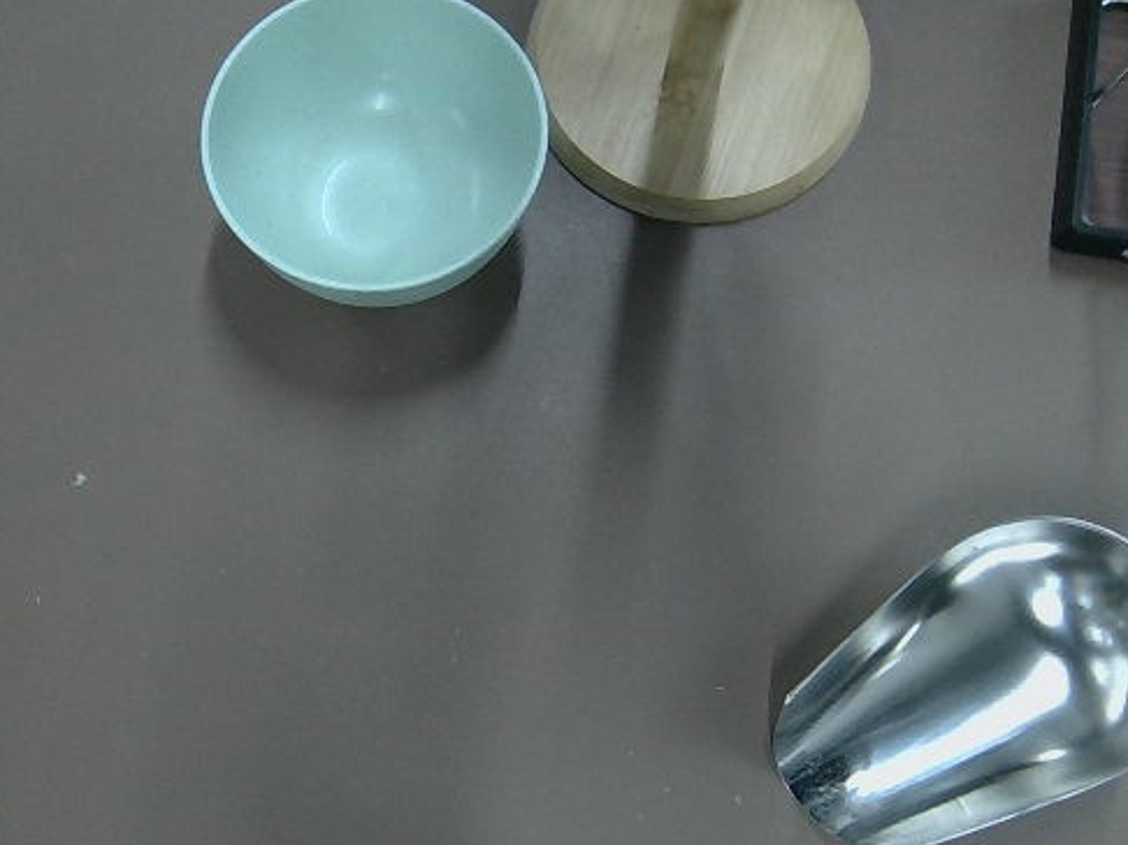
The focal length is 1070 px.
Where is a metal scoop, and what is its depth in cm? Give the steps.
Location: (985, 685)
Edge pixels: (945, 553), (1048, 807)
Apparent size = √((1048 - 945)² + (807 - 553)²) = 274 px
Real size ≈ 9.7 cm
Distance = focal length · real size / apparent size = 1070 · 9.7 / 274 = 37.9 cm
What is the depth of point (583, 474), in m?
0.444
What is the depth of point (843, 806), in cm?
40.1
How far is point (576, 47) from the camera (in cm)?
47.2
